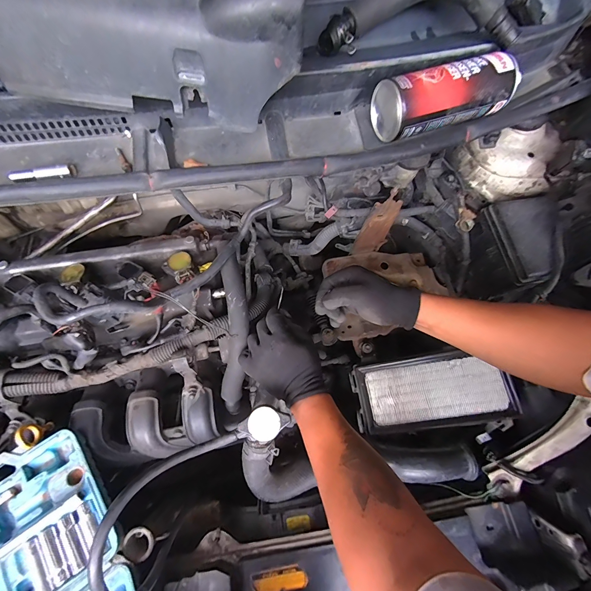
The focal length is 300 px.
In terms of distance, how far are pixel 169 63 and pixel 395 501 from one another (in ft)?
1.461

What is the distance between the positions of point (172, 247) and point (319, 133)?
0.303 m

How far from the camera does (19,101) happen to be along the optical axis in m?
0.314

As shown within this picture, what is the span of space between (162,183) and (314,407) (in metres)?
0.317

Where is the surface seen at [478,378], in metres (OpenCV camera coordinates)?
(0.316, 0.143, 0.522)

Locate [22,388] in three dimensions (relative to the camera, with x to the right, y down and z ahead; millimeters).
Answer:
(-376, 128, 416)

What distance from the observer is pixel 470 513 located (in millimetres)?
452

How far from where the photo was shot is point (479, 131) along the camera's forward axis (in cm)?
38.4

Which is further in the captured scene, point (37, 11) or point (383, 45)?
point (383, 45)

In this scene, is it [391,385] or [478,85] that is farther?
[391,385]

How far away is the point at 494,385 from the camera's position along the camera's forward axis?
51.1 centimetres

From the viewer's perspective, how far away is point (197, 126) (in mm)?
372

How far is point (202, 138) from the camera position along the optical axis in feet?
1.222

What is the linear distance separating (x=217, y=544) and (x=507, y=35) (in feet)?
2.472

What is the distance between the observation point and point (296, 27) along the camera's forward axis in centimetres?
25.3

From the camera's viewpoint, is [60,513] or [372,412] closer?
[60,513]

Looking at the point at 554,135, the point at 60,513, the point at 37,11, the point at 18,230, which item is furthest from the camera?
the point at 18,230

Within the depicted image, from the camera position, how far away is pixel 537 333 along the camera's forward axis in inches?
12.85

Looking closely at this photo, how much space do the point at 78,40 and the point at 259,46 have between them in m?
0.162

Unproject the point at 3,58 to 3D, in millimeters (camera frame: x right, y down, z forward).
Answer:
(-272, -221, 281)

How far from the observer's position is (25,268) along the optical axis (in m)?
0.498

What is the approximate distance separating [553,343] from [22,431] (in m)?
0.667

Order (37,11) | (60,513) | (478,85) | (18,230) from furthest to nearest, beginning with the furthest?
1. (18,230)
2. (60,513)
3. (478,85)
4. (37,11)
